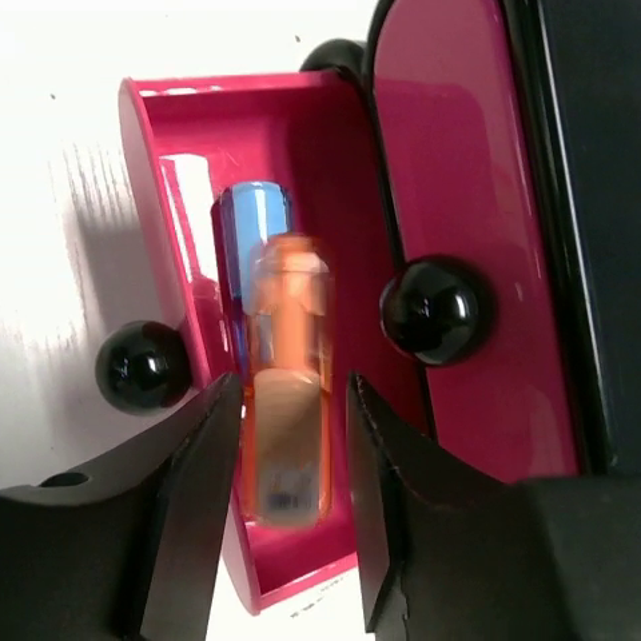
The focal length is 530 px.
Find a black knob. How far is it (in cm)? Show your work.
Pixel: (143, 373)
Edge pixels: (96, 379), (188, 356)
Size in pixels = sqrt((188 - 96)^2 + (379 - 356)^2) = 95 px
Actual size: about 2.8 cm
Depth = focal length * actual size / size in pixels = 530 * 2.8 / 95 = 15.6 cm
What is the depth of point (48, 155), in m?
0.234
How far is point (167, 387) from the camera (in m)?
0.159
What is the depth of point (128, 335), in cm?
16.1
